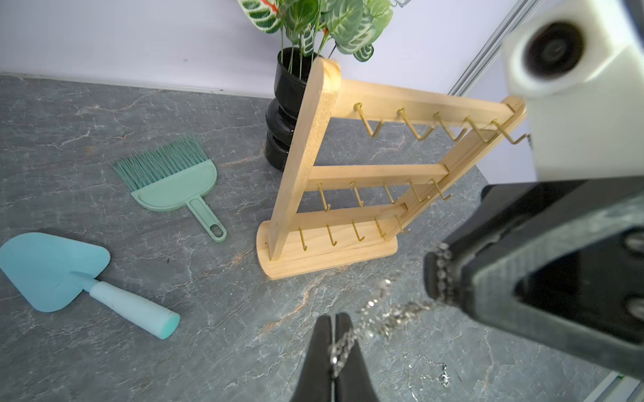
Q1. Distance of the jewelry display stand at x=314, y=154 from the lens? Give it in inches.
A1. Depth: 7.3 in.

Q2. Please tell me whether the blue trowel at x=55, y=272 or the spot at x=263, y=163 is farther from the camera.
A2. The spot at x=263, y=163 sits farther back.

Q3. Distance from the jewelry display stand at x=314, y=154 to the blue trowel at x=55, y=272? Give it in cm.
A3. Close to 33.0 cm.

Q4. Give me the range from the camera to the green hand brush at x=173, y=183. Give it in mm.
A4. About 369 mm.

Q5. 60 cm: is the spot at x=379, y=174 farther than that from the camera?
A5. No.

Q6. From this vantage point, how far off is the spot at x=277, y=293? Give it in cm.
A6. That's 33.7 cm.

